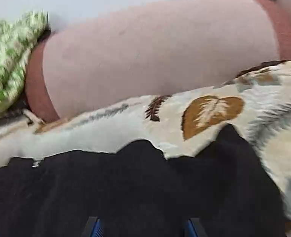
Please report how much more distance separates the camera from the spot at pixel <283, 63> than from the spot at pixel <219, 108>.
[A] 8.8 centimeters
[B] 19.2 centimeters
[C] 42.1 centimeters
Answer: [A] 8.8 centimeters
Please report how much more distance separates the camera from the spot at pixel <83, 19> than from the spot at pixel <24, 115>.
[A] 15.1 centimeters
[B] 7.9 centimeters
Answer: [A] 15.1 centimeters
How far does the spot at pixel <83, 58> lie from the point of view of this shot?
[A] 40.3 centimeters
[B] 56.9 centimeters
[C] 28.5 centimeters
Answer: [B] 56.9 centimeters
